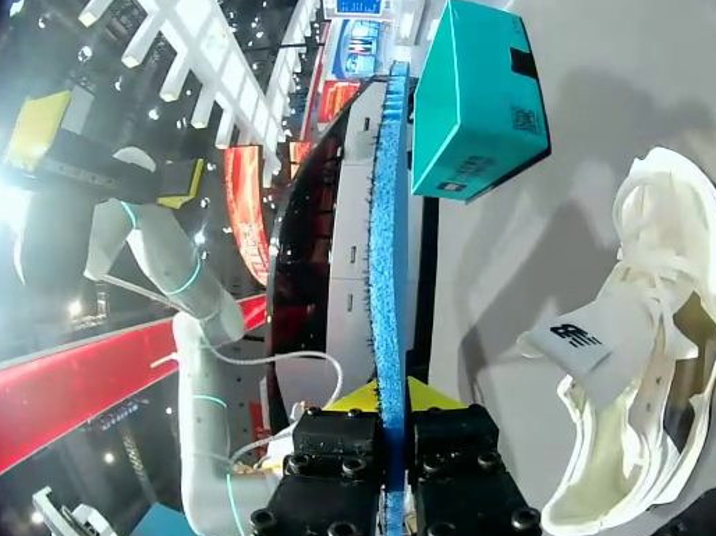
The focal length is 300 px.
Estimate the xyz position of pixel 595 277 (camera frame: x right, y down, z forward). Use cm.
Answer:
(25.3, 0.9, 24.2)

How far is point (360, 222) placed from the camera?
2.602 meters

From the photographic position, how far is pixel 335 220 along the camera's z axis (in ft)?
8.609

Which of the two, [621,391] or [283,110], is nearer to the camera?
[621,391]

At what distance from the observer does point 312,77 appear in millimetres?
6422

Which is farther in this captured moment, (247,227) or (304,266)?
(247,227)

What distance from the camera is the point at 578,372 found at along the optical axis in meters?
0.089

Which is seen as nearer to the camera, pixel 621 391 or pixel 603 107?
pixel 621 391

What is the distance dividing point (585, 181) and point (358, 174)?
2480 millimetres

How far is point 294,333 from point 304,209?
1.144 meters

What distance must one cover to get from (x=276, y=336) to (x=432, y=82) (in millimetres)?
2519

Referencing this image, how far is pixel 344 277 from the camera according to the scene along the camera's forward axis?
2602 millimetres

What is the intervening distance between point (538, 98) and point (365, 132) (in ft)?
8.214

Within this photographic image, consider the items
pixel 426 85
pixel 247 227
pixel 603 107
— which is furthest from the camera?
pixel 247 227

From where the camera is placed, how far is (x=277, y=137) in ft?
21.288

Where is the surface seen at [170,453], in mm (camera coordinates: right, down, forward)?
(-4152, 3840, 4424)

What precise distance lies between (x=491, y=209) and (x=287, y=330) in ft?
7.947

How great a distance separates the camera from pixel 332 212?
265.5cm

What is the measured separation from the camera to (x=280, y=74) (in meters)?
6.333

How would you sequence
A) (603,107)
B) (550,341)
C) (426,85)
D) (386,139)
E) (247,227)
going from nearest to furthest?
(386,139), (550,341), (603,107), (426,85), (247,227)

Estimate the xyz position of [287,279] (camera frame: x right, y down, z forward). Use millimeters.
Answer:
(-651, 100, 2673)

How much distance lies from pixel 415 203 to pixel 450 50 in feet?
7.157

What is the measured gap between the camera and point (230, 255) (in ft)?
20.819
